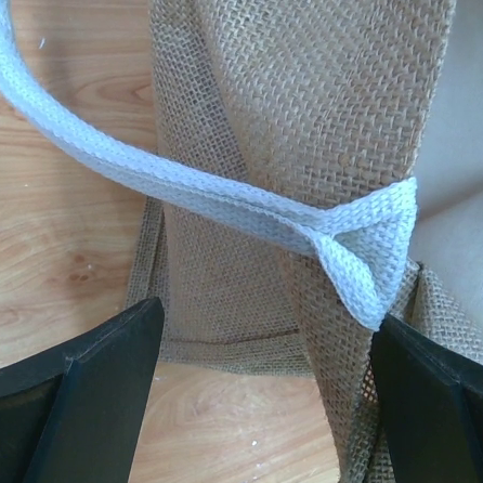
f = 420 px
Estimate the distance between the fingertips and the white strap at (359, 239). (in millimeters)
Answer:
47 millimetres
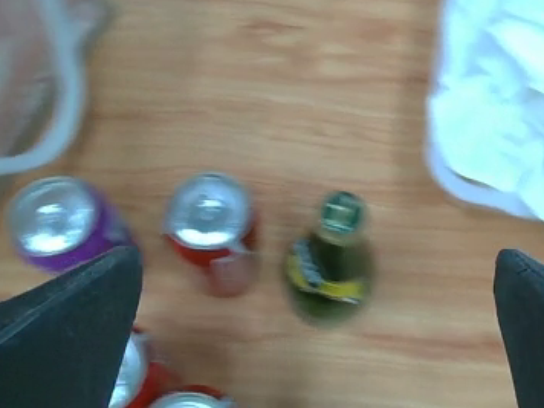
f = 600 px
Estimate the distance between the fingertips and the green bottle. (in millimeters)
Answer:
212 millimetres
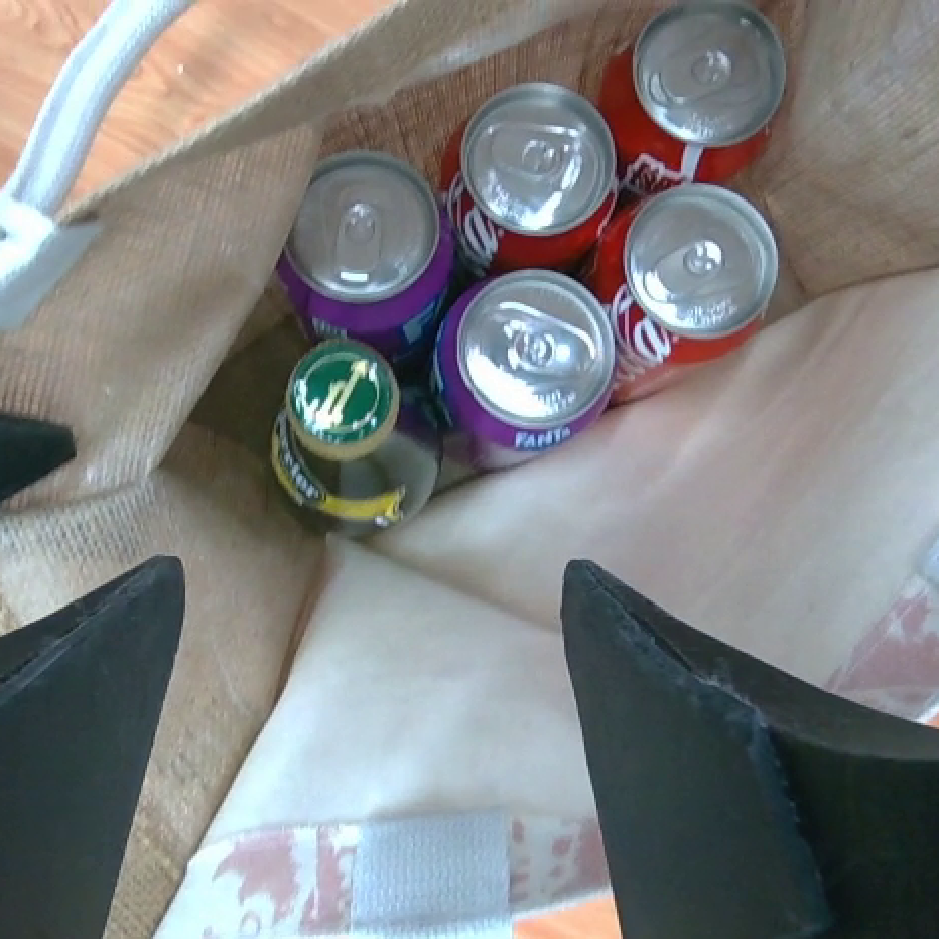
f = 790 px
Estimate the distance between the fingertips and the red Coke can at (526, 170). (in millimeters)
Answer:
179 millimetres
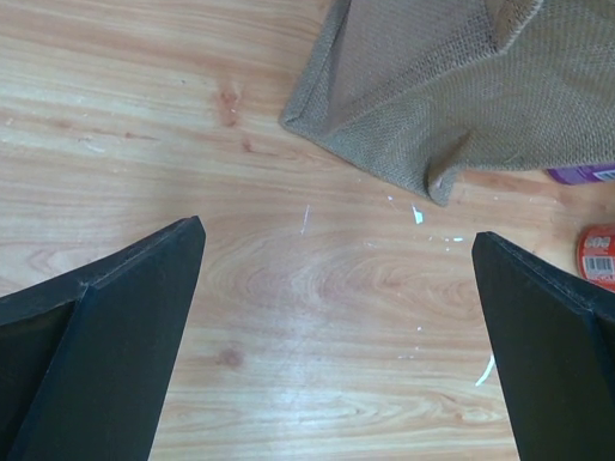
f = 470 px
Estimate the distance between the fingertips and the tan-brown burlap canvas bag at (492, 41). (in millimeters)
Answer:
110 millimetres
